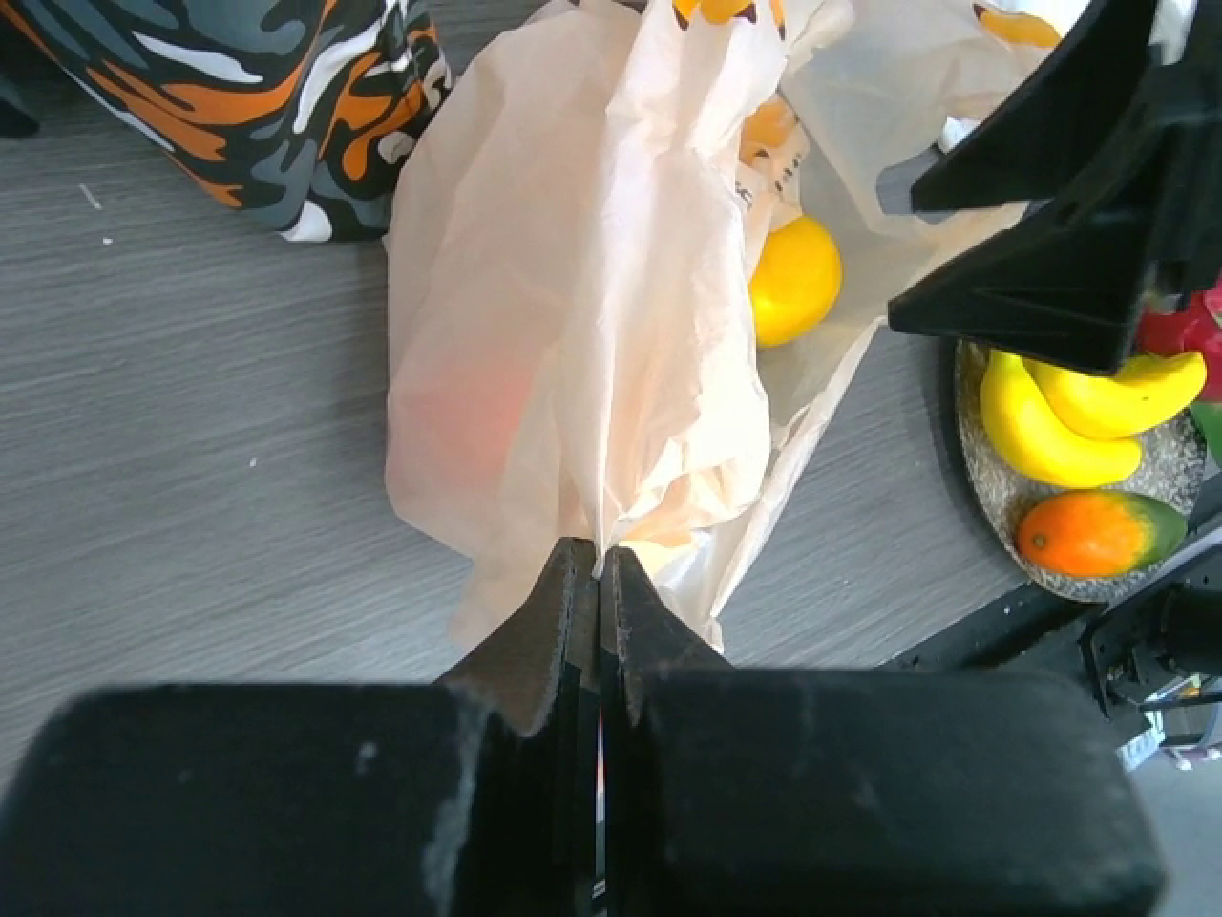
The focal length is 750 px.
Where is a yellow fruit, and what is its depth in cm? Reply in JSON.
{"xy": [795, 285], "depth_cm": 35.0}
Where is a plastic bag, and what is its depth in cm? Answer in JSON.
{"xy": [596, 377], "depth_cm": 15.3}
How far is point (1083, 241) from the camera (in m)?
0.225
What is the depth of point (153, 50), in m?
0.147
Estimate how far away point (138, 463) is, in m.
0.293
